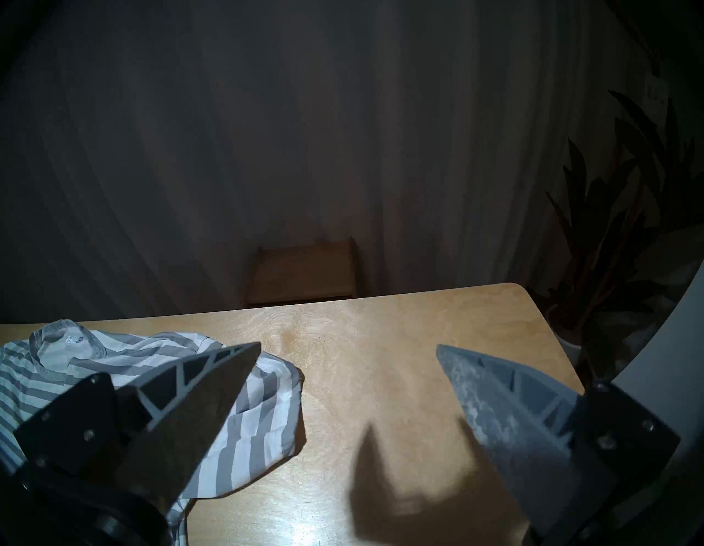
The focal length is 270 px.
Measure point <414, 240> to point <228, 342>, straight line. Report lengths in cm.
About 79.5cm apart.
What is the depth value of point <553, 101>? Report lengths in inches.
Roughly 25.3in.
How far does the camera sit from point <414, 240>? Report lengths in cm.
Around 98.6cm.
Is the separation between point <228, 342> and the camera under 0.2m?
no
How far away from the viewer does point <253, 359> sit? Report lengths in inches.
Approximately 4.1in.
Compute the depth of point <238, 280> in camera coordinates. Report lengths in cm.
Looks like 112.4cm.
